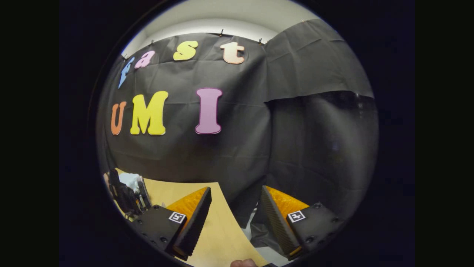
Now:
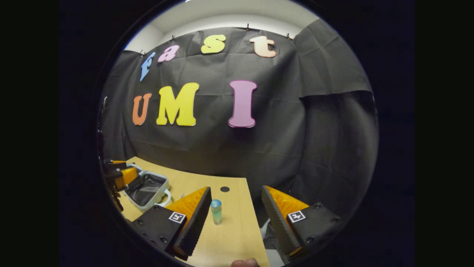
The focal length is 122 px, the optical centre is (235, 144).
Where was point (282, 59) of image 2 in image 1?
[249, 65]
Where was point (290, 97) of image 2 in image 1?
[255, 102]
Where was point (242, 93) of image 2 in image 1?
[207, 101]
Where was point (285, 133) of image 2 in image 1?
[251, 137]
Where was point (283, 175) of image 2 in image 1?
[253, 176]
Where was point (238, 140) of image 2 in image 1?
[206, 146]
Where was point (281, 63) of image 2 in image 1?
[247, 69]
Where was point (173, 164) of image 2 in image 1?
[147, 173]
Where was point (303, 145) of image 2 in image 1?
[269, 146]
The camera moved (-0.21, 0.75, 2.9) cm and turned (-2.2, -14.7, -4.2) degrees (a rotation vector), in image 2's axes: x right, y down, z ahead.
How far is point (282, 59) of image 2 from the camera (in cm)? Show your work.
Match in image 1: (249, 65)
Lens distortion: too large to triangulate
Depth ≈ 59.4 cm
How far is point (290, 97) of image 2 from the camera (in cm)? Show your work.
Match in image 1: (255, 102)
Lens distortion: too large to triangulate
Depth ≈ 67.8 cm
